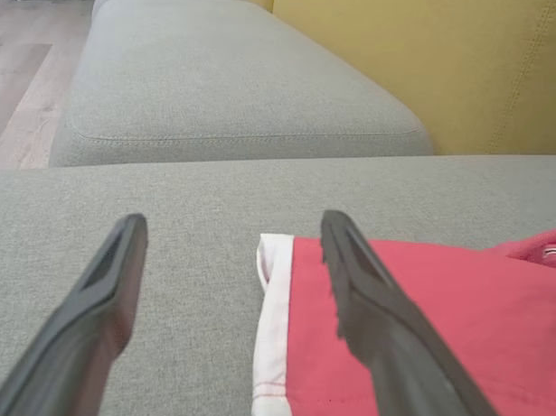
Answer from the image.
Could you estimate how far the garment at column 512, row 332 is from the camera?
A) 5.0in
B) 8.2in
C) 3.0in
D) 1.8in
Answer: B
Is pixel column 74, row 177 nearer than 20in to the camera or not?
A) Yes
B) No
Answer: A
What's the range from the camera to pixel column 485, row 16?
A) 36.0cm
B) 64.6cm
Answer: B
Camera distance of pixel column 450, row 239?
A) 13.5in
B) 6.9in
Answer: A
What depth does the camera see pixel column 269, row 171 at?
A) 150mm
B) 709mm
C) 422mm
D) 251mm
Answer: C
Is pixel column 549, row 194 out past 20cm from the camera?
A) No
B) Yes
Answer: B
